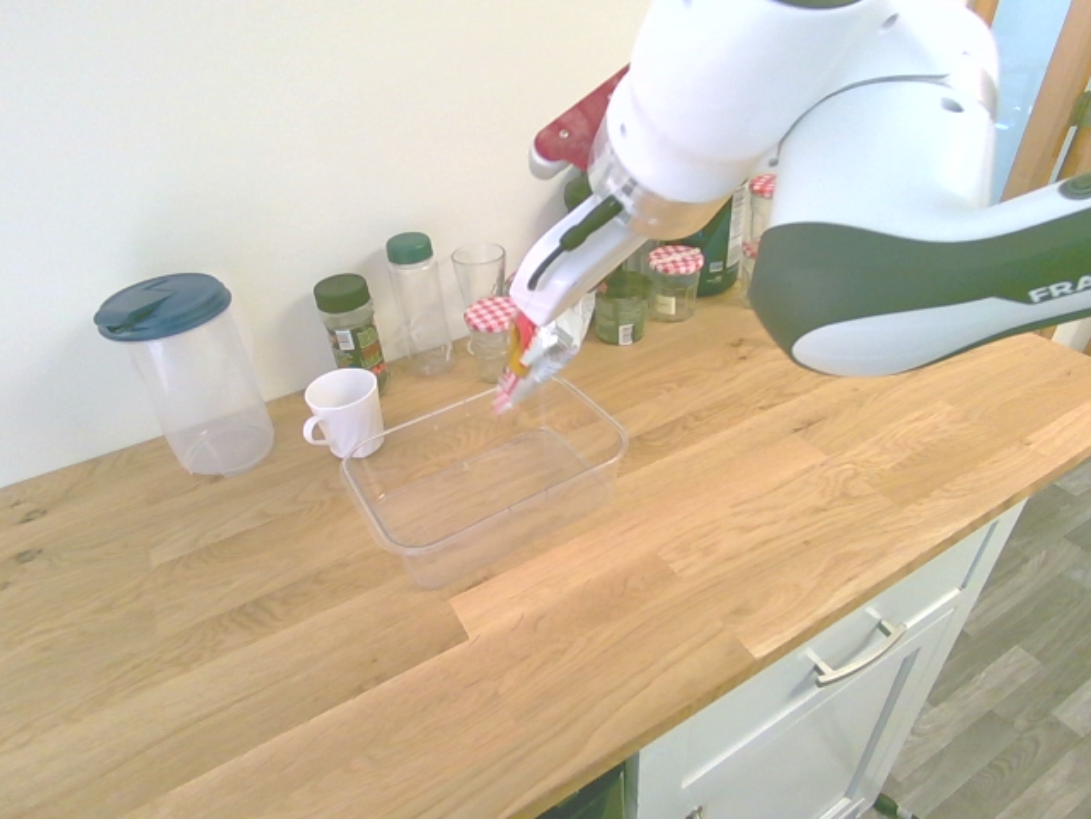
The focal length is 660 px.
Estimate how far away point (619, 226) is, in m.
0.408
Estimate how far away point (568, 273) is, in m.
0.399
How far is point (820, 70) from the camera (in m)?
0.272
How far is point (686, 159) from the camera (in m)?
0.330
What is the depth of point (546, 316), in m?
0.437
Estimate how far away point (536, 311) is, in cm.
44.1
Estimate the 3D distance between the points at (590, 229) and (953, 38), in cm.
18.9
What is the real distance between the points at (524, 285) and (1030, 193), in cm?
26.8
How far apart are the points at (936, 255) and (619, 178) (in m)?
0.173
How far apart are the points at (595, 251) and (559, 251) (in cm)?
3.1
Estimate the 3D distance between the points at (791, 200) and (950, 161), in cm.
6.3
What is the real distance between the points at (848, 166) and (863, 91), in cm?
3.9
